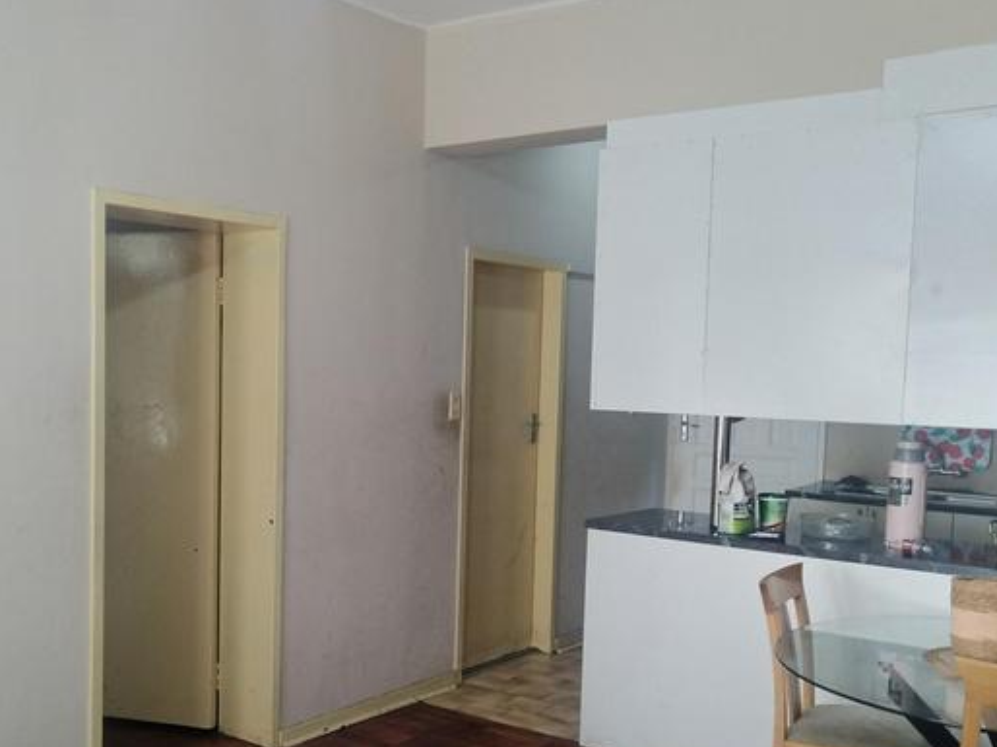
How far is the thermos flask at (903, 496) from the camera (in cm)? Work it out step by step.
Edges: (910, 439), (902, 554)
Actual size ≈ 41.3 cm
Apparent size = √((910 − 902)² + (554 − 439)²) = 115 px
Focal length ≈ 1170 px
Distance from the camera = focal length × actual size ÷ apparent size = 1170 × 41.3 ÷ 115 = 420.2 cm
